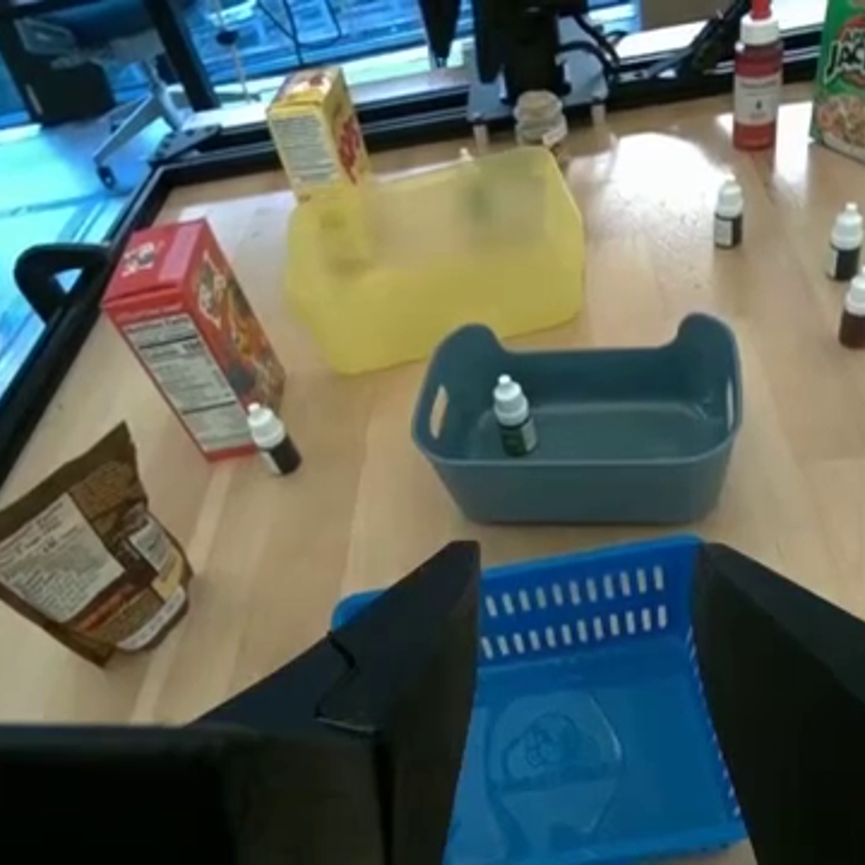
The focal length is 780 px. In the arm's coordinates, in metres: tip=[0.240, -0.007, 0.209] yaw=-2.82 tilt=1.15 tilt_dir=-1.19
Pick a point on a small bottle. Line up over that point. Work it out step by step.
Small bottle: pixel (510, 416)
Where the gripper would land: below the picture
Error right in the picture: about -0.039 m
Error up in the picture: about 0.238 m
Picture right, in the arm's axes = (cos(yaw), sin(yaw)) = (cos(-2.82), sin(-2.82)) = (-0.949, -0.316)
Picture up, in the arm's axes = (-sin(yaw), cos(yaw)) = (0.316, -0.949)
Move = error right * picture right + error up * picture up = -0.039 * (-0.949, -0.316) + 0.238 * (0.316, -0.949) = (0.112, -0.214) m
Target = tip + move = (0.240, -0.007) + (0.112, -0.214) = (0.352, -0.221) m
Length of the move = sqrt(0.112^2 + (-0.214)^2) = 0.242 m
Lined up before the move (within 0.02 m)? 0.242 >= 0.02, so no
